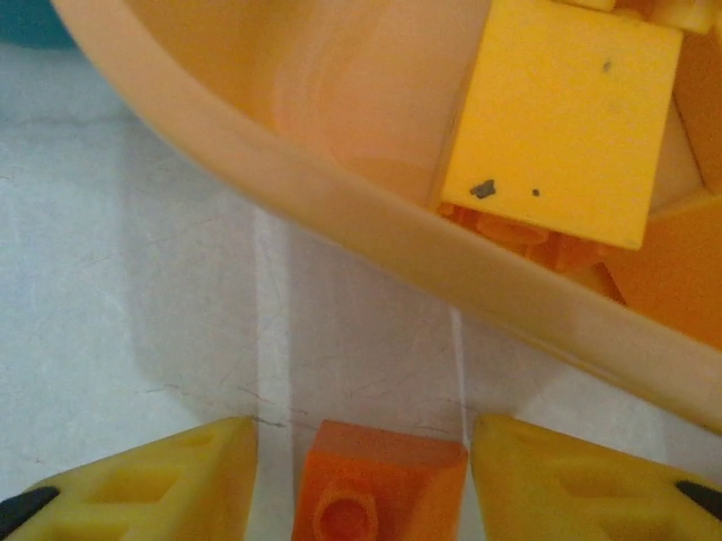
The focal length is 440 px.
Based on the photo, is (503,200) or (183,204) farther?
(183,204)

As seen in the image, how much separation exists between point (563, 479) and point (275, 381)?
59 millimetres

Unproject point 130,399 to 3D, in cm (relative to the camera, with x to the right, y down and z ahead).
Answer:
(-5.0, 2.8, 9.8)

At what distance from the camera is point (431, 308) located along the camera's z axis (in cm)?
10.1

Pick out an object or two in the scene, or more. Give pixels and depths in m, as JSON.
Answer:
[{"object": "yellow brick", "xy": [558, 112], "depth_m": 0.071}]

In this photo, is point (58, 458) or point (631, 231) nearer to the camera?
point (631, 231)

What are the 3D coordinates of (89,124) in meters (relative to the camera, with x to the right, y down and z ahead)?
(-0.066, -0.036, 0.108)

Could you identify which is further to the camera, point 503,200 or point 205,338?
point 205,338

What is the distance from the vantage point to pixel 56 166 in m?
0.107

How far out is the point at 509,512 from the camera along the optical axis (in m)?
0.072

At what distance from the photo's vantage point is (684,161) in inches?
3.99

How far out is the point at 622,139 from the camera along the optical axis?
0.230 feet

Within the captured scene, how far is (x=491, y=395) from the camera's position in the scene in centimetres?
9.8

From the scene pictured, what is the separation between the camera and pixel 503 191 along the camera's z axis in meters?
0.069

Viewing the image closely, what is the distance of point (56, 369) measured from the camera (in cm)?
9.9

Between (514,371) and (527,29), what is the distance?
0.068 meters

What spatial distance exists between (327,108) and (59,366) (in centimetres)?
8.5

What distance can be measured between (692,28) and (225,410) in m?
0.112
